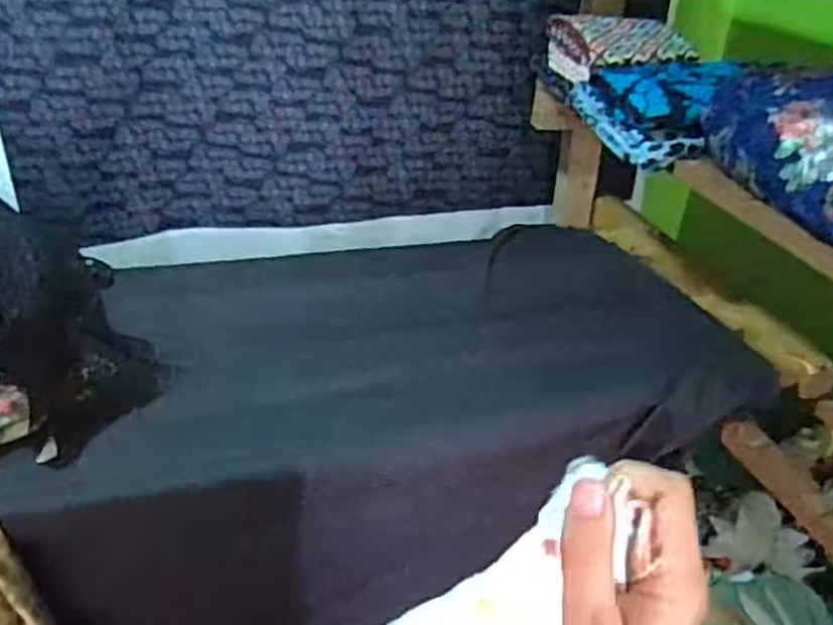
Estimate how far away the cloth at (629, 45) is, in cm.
113.5
